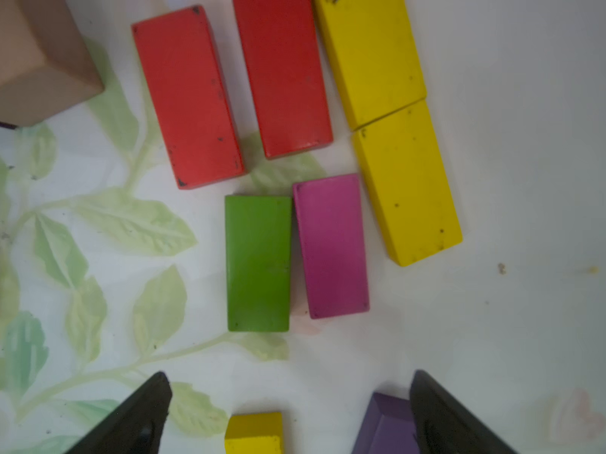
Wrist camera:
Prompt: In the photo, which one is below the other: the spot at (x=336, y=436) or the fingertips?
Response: In the photo, the spot at (x=336, y=436) is below the fingertips.

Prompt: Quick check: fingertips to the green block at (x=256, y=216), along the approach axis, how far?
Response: Something like 41 mm.

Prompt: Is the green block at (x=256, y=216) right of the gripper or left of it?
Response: Left, no doubt.

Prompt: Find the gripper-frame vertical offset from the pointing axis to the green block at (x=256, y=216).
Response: In the tool frame, the vertical correction needed to align with the green block at (x=256, y=216) is 46 mm up.

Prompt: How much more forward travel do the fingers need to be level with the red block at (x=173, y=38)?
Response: Around 58 mm forward.

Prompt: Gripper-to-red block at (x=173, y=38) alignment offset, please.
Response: The offset is 46 mm left and 108 mm up.

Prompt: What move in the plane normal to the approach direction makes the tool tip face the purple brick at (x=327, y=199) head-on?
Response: 15 mm right and 53 mm up in the end effector's frame.

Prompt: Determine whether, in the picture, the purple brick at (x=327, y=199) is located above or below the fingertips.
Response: In the picture, the purple brick at (x=327, y=199) is above the fingertips.

